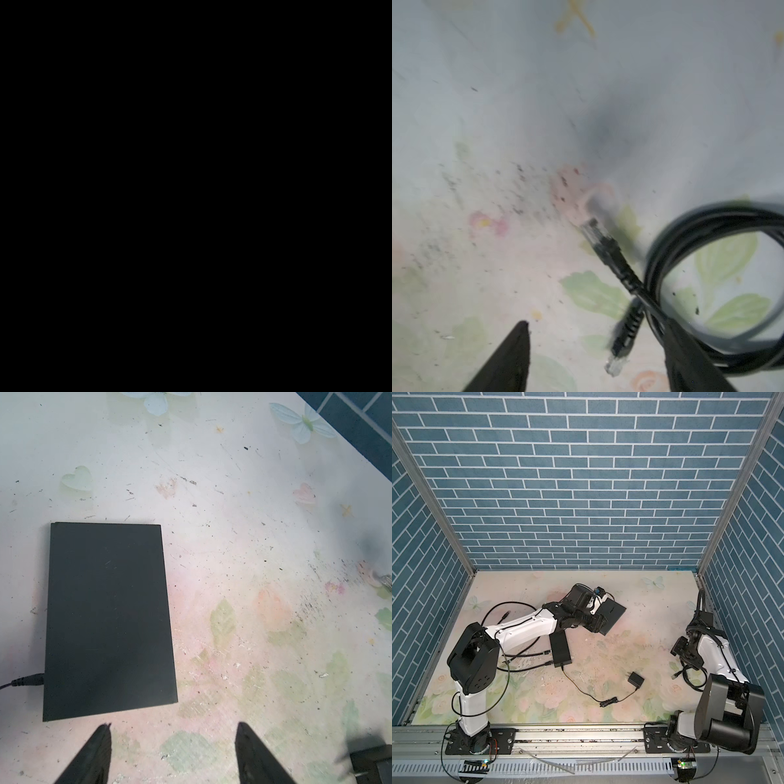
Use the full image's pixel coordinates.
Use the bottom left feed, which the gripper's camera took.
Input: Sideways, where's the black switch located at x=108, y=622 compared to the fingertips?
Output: 51 millimeters left, roughly.
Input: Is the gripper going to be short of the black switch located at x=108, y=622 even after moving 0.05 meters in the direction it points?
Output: Yes.
